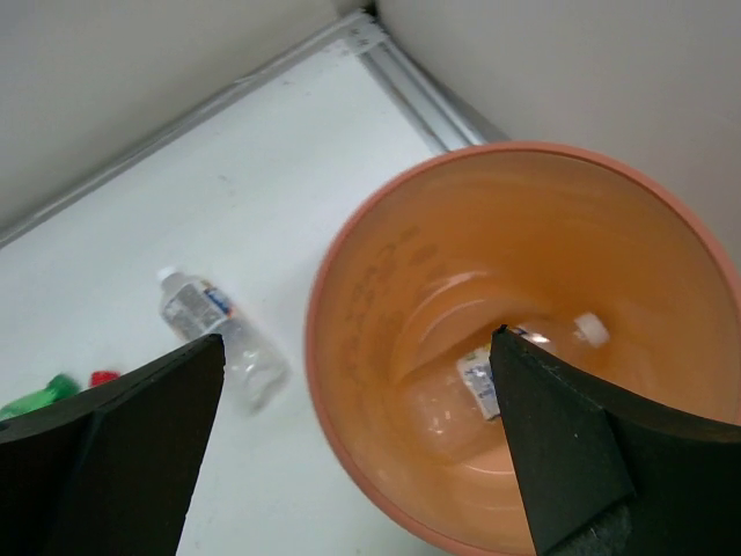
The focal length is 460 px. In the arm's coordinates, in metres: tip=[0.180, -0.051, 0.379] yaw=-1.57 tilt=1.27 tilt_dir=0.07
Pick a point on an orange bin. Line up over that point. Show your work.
Orange bin: at (394, 278)
Where the gripper would land: (442, 425)
Offset right in the picture ≈ -0.022 m
Offset up in the picture ≈ 0.108 m
Picture right, in the arm's axes = (cos(yaw), sin(yaw)) = (cos(-1.57), sin(-1.57)) = (0.001, -1.000)
Picture up, in the arm's axes = (-sin(yaw), cos(yaw)) = (1.000, 0.001)
Move = offset right × picture right + offset up × picture up = -0.022 × (0.001, -1.000) + 0.108 × (1.000, 0.001) = (0.108, 0.022) m
Goal = tip + move = (0.180, -0.051) + (0.108, 0.022) = (0.288, -0.029) m
Length of the move = √(0.108² + 0.022²) = 0.110 m
Lined up before the move (within 0.02 m)? 0.110 ≥ 0.02, so no
